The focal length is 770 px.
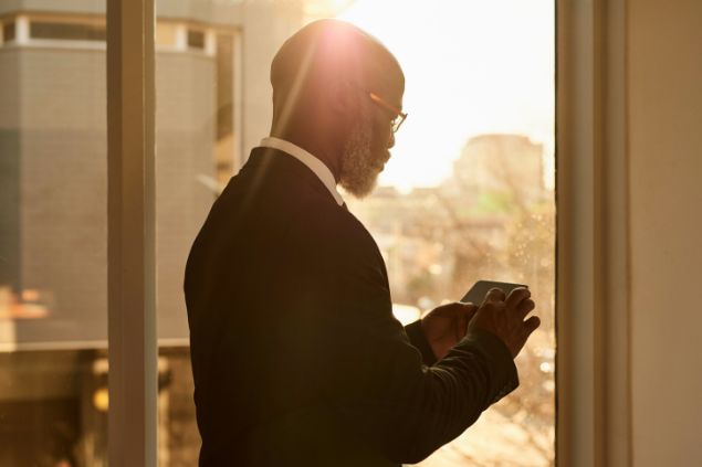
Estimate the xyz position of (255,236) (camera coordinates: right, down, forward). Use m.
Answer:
(-0.13, 0.00, 1.03)

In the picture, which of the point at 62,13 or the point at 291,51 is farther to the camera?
the point at 62,13

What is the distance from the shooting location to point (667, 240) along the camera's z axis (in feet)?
5.51

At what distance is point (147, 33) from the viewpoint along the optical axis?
1.54m

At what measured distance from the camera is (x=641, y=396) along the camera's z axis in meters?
1.75

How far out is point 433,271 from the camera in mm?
1872

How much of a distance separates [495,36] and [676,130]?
491 millimetres

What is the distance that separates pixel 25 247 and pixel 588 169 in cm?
126

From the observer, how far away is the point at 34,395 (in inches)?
61.6

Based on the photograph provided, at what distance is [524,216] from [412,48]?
50 cm

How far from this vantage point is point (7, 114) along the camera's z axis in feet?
5.05

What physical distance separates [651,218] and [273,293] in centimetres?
105

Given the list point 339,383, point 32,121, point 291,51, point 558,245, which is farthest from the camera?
point 558,245

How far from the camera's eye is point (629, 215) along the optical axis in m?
1.77

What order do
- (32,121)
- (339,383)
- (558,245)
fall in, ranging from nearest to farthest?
1. (339,383)
2. (32,121)
3. (558,245)

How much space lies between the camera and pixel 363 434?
1012 mm

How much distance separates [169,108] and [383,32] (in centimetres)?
53

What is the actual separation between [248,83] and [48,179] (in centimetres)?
47

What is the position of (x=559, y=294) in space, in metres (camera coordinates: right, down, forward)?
(0.51, 0.15, 1.87)

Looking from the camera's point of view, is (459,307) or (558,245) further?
(558,245)

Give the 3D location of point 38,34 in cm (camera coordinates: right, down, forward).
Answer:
(-63, -40, 155)

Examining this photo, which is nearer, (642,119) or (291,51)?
(291,51)

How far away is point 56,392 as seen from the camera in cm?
158
